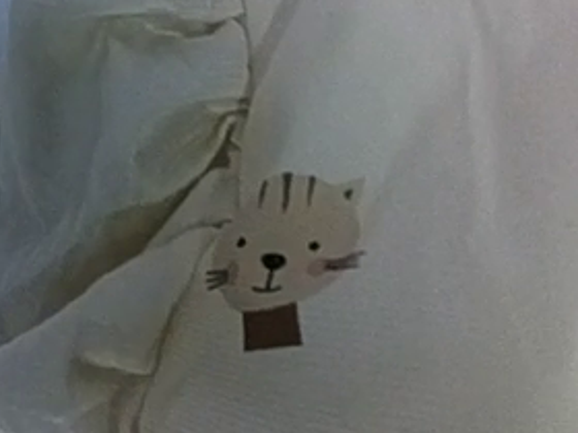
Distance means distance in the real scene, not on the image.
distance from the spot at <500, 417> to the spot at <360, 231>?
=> 3.5 cm.
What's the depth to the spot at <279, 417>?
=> 9.6 cm.
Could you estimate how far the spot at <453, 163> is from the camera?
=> 10.8 cm.
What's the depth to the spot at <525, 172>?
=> 10.6 cm.
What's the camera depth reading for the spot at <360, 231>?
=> 10.7 cm.
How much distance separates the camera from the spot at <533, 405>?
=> 9.1 cm.
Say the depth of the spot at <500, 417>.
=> 9.1 cm.
